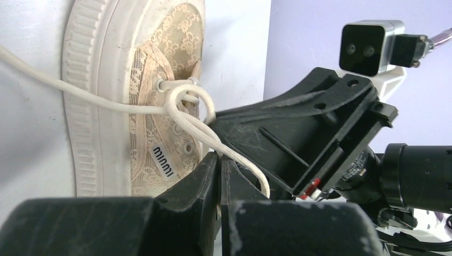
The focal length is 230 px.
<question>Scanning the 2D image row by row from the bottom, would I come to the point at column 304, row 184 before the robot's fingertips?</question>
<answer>yes</answer>
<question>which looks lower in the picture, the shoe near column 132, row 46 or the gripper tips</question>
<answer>the gripper tips</answer>
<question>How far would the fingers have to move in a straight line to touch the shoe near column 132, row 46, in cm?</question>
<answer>8.4 cm</answer>
